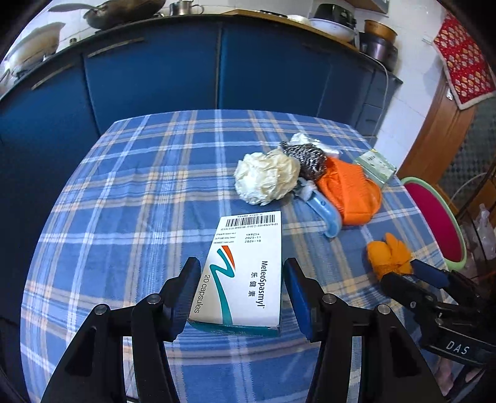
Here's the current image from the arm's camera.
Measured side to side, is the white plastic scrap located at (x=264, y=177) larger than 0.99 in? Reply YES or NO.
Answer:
YES
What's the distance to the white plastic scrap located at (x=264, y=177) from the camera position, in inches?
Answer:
6.4
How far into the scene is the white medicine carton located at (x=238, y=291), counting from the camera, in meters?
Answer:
0.088
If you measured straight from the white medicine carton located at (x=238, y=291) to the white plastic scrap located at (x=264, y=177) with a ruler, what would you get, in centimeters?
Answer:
10.3
